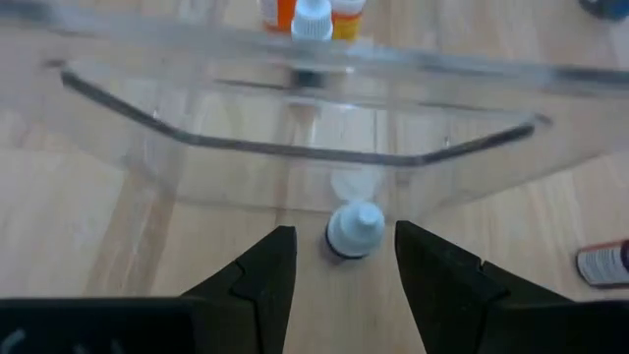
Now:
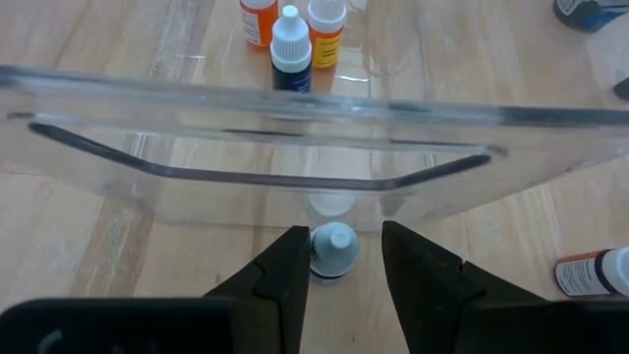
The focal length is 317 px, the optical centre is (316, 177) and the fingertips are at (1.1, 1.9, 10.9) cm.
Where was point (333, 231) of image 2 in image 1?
[361, 207]
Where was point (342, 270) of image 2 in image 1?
[366, 250]
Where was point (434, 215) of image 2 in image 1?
[455, 201]
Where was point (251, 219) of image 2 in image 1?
[272, 200]
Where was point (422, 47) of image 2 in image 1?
[439, 36]
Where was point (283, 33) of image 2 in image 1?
[306, 9]
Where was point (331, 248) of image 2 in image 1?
[358, 224]
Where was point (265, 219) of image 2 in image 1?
[287, 201]
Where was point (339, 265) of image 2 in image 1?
[364, 243]
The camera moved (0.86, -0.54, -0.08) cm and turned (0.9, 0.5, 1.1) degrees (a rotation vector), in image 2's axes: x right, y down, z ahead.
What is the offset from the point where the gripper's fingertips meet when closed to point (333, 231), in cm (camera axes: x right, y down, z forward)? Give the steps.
In image 1: (361, 207)
Lens distortion: small
Without the rotation = (361, 207) rotated by (-0.9, -0.5, -1.1) degrees = (359, 211)
Disparity in x = 359 - 333 = 26 px
Pixels from centre = 359 - 316 = 43 px
Depth = (focal length · move right - pixels from centre · move ahead) / disparity = (317 · 0.86 - 43 · (-0.08)) / 26 = (272.62 - (-3.44)) / 26 = 276.06 / 26 = 10.6 cm
Right of the camera = (x - centre x) · depth / focal length = (333 - 316) · 10.6 / 317 = 0.6 cm
Down from the camera = (y - centre y) · depth / focal length = (231 - 177) · 10.6 / 317 = 1.8 cm
Offset = (right, down, depth) - fingertips = (0.6, 1.8, 10.6) - (1.1, 1.9, 10.9) = (-0.5, -0.1, -0.3) cm
Between the fingers? yes
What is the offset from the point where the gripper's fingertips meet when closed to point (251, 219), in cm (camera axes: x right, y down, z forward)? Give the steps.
In image 1: (272, 200)
Lens distortion: small
Without the rotation = (272, 200) rotated by (-0.9, -0.5, -1.1) degrees = (270, 206)
Disparity in x = 270 - 251 = 19 px
Pixels from centre = 270 - 316 = -46 px
Depth = (focal length · move right - pixels from centre · move ahead) / disparity = (317 · 0.86 - (-46) · (-0.08)) / 19 = (272.62 - 3.68) / 19 = 268.94 / 19 = 14.2 cm
Right of the camera = (x - centre x) · depth / focal length = (251 - 316) · 14.2 / 317 = -2.9 cm
Down from the camera = (y - centre y) · depth / focal length = (219 - 177) · 14.2 / 317 = 1.9 cm
Offset = (right, down, depth) - fingertips = (-2.9, 1.9, 14.2) - (1.1, 1.9, 10.9) = (-4.0, 0.0, 3.3) cm
Between the fingers? no
